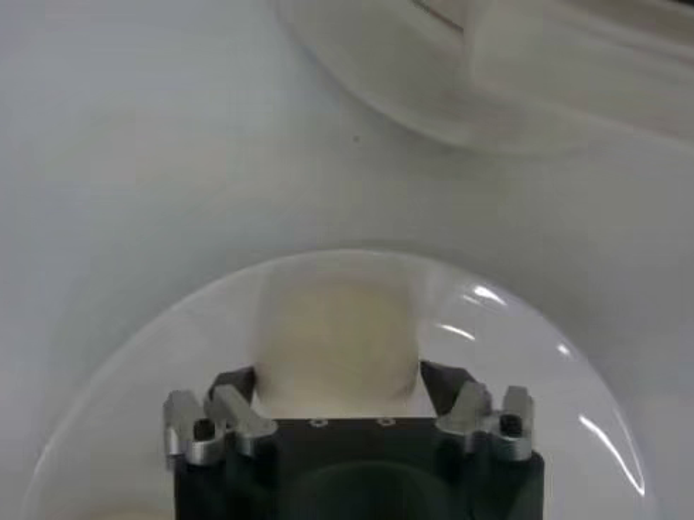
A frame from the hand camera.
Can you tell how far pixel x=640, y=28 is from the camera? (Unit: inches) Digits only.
4.8

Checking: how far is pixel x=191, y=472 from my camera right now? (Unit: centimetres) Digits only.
13.7

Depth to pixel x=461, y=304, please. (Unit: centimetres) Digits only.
23.5

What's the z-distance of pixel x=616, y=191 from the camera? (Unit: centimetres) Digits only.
28.2

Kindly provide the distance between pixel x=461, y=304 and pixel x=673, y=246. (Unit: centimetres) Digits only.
14.7

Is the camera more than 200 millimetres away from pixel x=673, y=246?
yes

